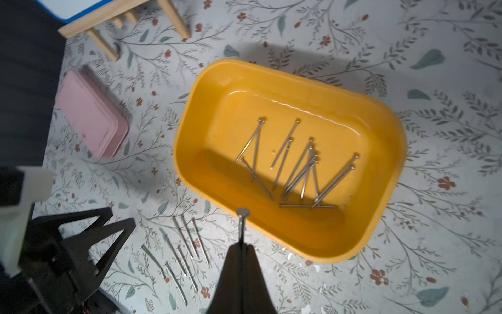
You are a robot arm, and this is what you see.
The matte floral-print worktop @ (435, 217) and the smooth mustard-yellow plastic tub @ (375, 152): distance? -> 3.7 inches
